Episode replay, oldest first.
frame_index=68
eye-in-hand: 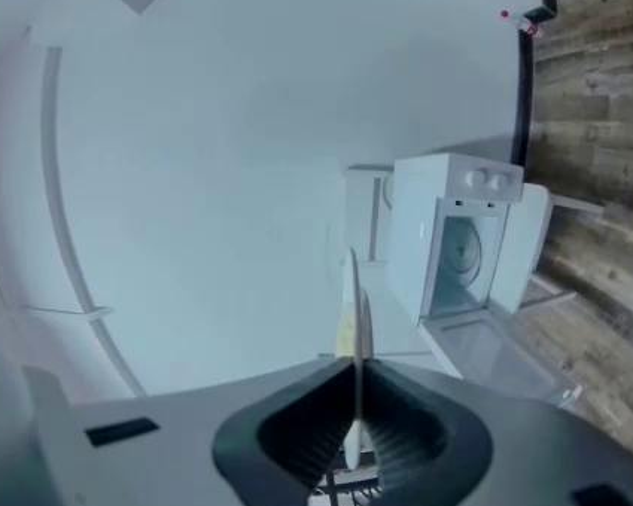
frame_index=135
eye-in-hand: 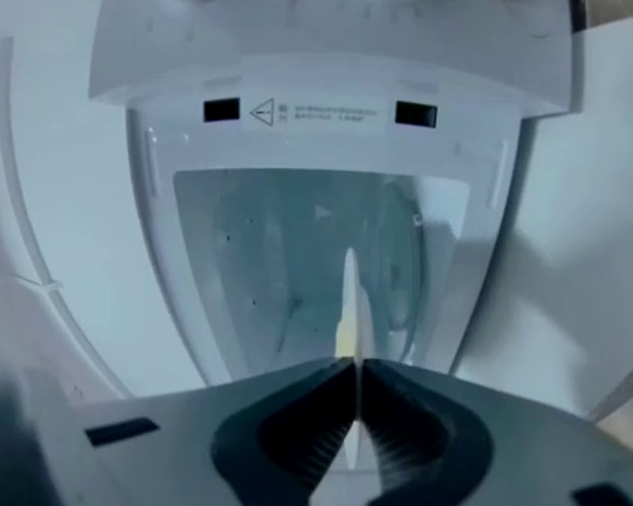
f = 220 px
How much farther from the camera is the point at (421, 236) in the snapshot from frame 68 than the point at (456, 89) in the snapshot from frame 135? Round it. 42 centimetres
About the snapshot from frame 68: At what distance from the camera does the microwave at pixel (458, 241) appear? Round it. 62 centimetres
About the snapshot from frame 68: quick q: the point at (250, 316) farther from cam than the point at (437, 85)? Yes
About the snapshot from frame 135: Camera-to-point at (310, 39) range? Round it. 7 centimetres
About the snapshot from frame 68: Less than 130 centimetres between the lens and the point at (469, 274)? Yes
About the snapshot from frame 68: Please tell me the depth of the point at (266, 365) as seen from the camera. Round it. 107 centimetres
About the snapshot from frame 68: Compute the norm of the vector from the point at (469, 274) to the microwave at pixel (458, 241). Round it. 11 centimetres
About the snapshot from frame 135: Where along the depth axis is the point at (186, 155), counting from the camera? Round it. 12 centimetres
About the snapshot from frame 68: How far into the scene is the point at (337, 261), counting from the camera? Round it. 85 centimetres
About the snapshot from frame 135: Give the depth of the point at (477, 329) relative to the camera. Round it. 15 centimetres
